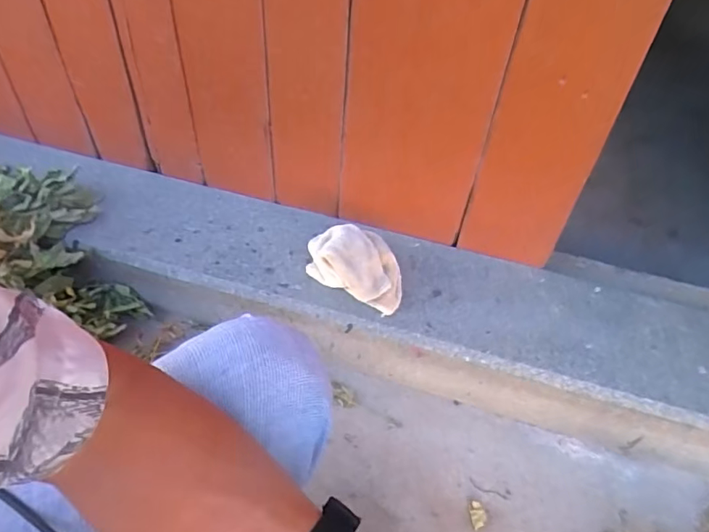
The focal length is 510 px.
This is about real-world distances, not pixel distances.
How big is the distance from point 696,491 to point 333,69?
0.789m

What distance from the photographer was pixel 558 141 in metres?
0.672

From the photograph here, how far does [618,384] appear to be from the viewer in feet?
2.294

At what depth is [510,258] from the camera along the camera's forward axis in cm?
84.0

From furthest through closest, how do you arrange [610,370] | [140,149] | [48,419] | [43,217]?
1. [140,149]
2. [43,217]
3. [610,370]
4. [48,419]

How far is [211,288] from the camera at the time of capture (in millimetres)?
778

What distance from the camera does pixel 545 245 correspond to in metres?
0.804

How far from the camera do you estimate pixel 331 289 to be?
0.777m

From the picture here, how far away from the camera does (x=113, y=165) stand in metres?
0.979

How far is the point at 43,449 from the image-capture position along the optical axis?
232mm

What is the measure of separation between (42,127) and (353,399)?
2.838 ft

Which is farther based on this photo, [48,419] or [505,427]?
[505,427]

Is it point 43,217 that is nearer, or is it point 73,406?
point 73,406

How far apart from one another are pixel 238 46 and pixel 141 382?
549 mm

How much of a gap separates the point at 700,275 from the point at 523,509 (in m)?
0.708

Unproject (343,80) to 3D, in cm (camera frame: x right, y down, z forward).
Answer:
(-1.4, -25.1, 68.5)

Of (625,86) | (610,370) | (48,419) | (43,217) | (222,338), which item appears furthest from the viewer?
(43,217)

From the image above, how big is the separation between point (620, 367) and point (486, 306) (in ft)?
0.662

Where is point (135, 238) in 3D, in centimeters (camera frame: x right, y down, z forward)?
(-36.7, -4.7, 85.2)

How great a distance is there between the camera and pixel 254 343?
0.336 metres

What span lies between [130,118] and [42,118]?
0.863ft

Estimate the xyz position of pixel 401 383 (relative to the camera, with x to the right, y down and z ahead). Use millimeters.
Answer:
(75, 184, 798)

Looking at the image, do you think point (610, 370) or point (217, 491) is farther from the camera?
point (610, 370)
